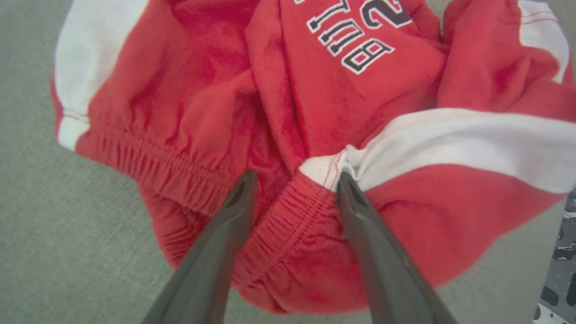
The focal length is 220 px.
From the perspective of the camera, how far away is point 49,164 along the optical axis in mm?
114

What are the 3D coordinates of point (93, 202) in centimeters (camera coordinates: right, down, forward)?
(-10.2, 1.6, 11.1)

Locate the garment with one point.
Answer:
[315, 90]

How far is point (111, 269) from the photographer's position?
0.338ft

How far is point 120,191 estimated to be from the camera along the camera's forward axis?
0.371 feet

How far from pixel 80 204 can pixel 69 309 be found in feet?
0.166

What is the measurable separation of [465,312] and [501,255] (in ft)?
0.173

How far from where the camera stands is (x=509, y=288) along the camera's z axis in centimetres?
14.6

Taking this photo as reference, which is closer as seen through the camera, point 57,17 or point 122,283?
point 122,283

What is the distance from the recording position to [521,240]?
157 millimetres

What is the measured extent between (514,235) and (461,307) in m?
0.076

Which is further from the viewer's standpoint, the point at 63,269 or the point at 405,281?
the point at 63,269

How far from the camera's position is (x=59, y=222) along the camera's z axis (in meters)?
0.106

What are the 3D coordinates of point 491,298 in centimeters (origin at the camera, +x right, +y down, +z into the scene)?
(13.9, 8.7, 14.0)

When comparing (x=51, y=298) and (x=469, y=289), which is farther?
(x=469, y=289)

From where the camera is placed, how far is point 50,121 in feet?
0.398

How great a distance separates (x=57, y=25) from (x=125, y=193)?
0.148m

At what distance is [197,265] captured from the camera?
0.204ft
